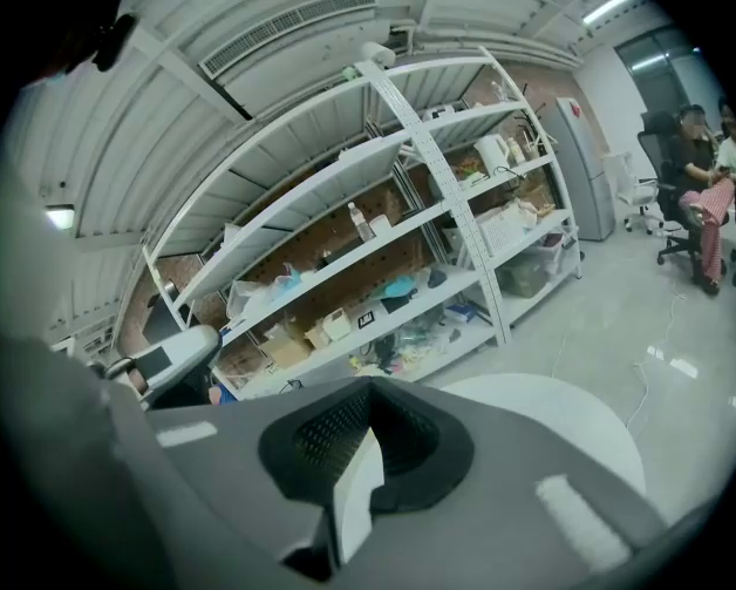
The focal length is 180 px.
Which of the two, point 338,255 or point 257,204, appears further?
point 257,204

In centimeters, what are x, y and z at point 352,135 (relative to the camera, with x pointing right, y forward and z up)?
(-13.3, 111.3, 126.3)

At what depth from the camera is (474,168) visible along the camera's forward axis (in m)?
0.922

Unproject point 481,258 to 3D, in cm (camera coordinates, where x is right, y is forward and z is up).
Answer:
(61.4, 85.1, 19.6)

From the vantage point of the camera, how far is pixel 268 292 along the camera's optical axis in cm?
101.8

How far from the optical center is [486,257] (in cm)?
85.0

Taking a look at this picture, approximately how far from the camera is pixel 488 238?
83.6cm

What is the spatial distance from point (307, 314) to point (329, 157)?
1.367m

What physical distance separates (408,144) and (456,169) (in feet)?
1.255

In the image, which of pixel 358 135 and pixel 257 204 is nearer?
pixel 358 135

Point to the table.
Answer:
(558, 427)

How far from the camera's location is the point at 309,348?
43.43 inches

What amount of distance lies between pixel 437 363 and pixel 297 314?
125.6cm

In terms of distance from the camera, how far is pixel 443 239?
1378mm

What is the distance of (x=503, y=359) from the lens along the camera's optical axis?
908 millimetres

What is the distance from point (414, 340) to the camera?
122.2cm

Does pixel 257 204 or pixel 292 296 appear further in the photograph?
pixel 257 204

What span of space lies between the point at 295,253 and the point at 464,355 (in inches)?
60.86
